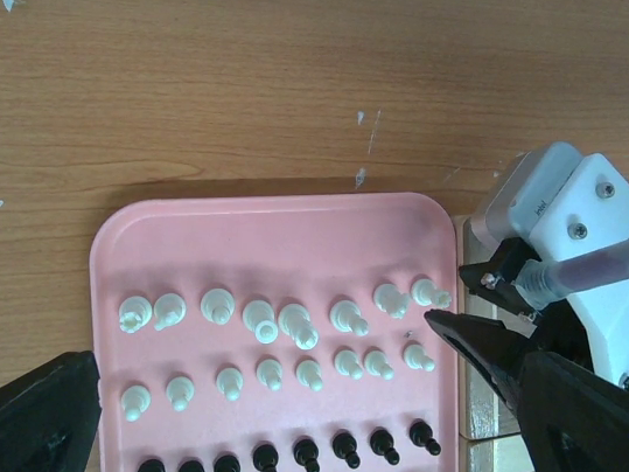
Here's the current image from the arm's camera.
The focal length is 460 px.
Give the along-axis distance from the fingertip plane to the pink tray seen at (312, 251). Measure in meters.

about 0.177 m

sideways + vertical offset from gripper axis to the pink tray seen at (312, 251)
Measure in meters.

right: 0.002 m, down: 0.068 m

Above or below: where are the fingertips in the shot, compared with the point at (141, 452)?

above

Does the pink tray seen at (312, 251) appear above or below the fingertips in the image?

above

